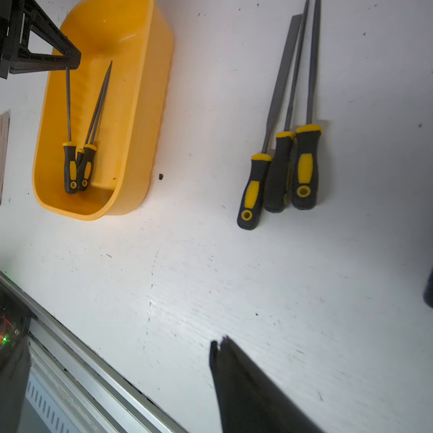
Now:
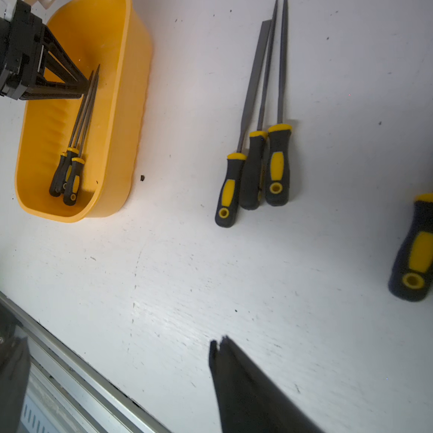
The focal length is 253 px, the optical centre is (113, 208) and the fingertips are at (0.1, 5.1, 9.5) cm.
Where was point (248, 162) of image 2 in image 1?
[274, 164]
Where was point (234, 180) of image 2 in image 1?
[258, 181]
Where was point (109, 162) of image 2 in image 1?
[129, 161]
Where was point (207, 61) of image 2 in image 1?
[232, 57]
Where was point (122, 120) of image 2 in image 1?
[143, 118]
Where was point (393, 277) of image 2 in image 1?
[430, 288]
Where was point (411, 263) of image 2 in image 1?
out of view
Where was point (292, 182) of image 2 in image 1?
[321, 185]
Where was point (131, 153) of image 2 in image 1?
[150, 151]
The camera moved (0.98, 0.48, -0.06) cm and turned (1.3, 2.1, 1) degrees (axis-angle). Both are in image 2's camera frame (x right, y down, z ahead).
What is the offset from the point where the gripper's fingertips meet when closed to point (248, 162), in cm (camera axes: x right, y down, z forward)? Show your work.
Match in image 1: (274, 164)
Lens distortion: small
Corrected for the turn = (274, 164) rotated by (-1.3, -2.1, -1) degrees = (260, 168)
Parallax in x = 260 - 248 = 12 px
Pixels from centre = 260 - 113 = 147 px
Depth = (focal length × move right - pixels from centre × move ahead) / parallax = (253 × 0.98 - 147 × (-0.06)) / 12 = (247.94 - (-8.82)) / 12 = 256.76 / 12 = 21.4 cm
Right of the camera ≈ 11.5 cm
Down from the camera ≈ -3.6 cm
From the fingertips = (right, down, depth) - fingertips = (11.5, -3.6, 21.4) - (0.1, 5.1, 9.5) = (11.4, -8.7, 11.9) cm
If I closed now, would that point be between the fingertips? no
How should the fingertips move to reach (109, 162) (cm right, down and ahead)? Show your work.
Match in image 1: (129, 161)
Lens distortion: small
Corrected for the turn = (129, 161) rotated by (-1.3, -2.1, -1) degrees = (119, 167)
Parallax in x = 119 - 109 = 10 px
Pixels from centre = 119 - 113 = 6 px
Depth = (focal length × move right - pixels from centre × move ahead) / parallax = (253 × 0.98 - 6 × (-0.06)) / 10 = (247.94 - (-0.36)) / 10 = 248.3 / 10 = 24.8 cm
Right of the camera ≈ -0.3 cm
Down from the camera ≈ -4.2 cm
From the fingertips = (right, down, depth) - fingertips = (-0.3, -4.2, 24.8) - (0.1, 5.1, 9.5) = (-0.4, -9.3, 15.3) cm
If I closed now, would that point be between the fingertips? no
